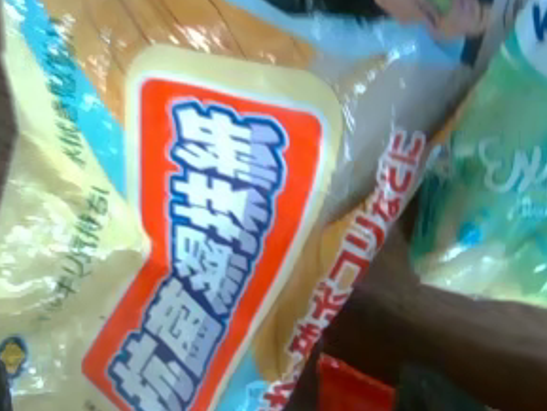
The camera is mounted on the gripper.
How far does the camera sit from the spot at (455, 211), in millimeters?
Close to 146 millimeters.
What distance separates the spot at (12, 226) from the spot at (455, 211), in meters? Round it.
Roughly 0.12 meters in a straight line.
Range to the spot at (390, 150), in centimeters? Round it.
Around 11 centimeters.
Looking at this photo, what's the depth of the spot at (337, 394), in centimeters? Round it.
That's 18 centimeters.
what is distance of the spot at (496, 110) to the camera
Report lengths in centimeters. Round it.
Depth: 14 centimeters.
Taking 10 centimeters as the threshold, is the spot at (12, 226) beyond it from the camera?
Yes
